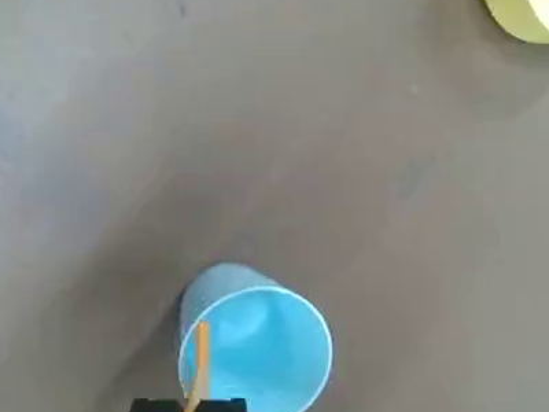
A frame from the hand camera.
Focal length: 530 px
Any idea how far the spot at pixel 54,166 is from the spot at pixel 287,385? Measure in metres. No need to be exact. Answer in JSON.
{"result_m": 0.17}

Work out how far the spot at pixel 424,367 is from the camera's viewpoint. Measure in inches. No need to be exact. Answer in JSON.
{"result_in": 15}

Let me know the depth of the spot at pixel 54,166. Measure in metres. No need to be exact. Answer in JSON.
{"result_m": 0.29}

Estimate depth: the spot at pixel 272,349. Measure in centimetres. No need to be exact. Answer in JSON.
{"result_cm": 31}

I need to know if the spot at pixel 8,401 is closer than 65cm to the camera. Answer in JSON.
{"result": true}

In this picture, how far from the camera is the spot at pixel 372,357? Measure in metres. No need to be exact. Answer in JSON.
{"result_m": 0.37}

